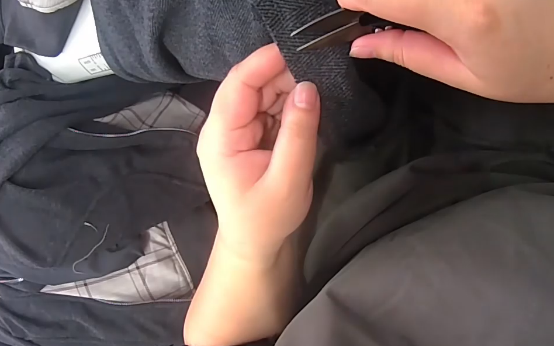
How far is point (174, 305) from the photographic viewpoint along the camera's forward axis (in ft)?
1.228

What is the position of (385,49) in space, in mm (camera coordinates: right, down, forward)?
(49, -59, 157)

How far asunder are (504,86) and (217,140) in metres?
0.135

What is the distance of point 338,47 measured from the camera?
0.167 m

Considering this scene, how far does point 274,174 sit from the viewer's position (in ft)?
0.591

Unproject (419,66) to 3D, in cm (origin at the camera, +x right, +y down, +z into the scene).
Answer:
(6.5, -5.1, 15.3)

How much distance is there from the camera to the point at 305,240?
423 mm

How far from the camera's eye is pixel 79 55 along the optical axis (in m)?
0.336

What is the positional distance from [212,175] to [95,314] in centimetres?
28.3

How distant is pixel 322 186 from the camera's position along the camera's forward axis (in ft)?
1.360

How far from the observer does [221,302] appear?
26.5 centimetres

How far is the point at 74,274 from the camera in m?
0.329

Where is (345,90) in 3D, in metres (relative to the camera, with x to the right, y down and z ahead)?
(0.034, -0.042, 0.178)

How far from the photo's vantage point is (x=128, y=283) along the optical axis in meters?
0.373
